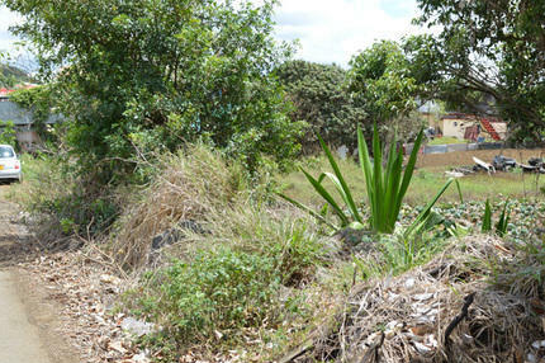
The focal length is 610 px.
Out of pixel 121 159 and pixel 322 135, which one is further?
pixel 322 135

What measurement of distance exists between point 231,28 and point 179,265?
4.98m

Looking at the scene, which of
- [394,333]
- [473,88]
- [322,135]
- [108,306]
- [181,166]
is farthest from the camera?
[322,135]

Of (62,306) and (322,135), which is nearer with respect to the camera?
(62,306)

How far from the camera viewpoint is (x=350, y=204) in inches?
262

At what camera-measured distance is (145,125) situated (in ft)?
30.8

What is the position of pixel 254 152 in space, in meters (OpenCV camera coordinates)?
(-0.27, -0.43, 9.28)

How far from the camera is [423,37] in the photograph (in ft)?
30.9

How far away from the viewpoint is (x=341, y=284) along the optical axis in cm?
500

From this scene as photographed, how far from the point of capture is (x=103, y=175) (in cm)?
1037

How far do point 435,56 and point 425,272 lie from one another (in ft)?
18.3

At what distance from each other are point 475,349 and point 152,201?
518 cm

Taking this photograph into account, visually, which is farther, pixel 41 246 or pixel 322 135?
pixel 322 135

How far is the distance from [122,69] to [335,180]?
440cm

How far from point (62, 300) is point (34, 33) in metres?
4.71

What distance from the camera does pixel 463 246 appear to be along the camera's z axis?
468cm

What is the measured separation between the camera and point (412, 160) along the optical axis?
641 cm

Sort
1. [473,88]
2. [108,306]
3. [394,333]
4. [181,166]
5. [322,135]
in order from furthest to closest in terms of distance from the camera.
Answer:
1. [322,135]
2. [473,88]
3. [181,166]
4. [108,306]
5. [394,333]

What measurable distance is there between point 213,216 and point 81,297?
1.76m

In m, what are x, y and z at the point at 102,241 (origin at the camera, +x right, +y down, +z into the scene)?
(-2.44, 0.87, 9.00)

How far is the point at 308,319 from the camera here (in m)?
4.98

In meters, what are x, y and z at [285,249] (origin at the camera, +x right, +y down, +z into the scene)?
(0.13, 0.67, 6.02)

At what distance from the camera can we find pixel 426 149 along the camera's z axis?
28711 mm
